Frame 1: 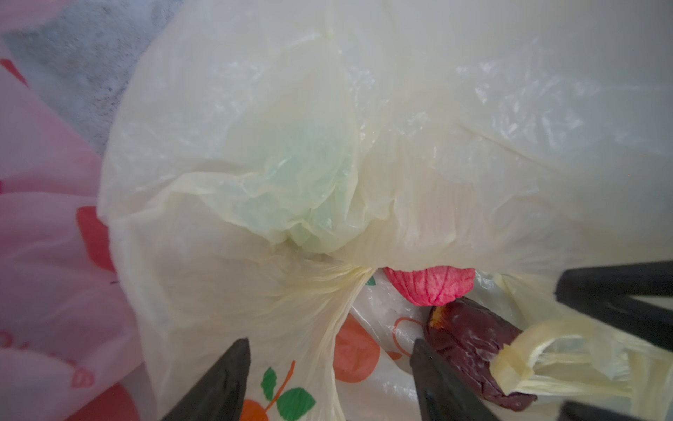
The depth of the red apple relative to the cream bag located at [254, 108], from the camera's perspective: farther.
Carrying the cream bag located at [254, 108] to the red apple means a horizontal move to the right in the frame.
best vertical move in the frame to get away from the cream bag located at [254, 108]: down
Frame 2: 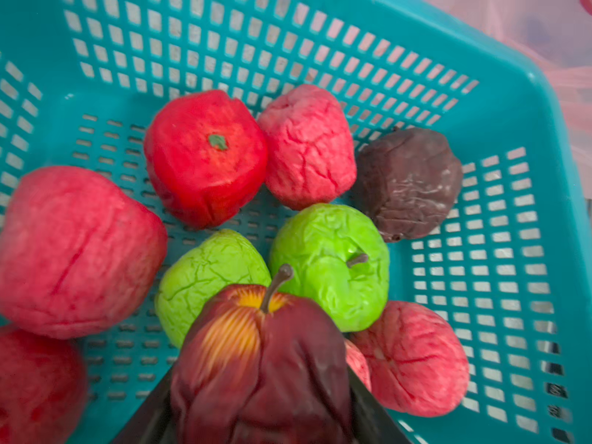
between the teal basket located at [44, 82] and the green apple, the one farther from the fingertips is the teal basket.
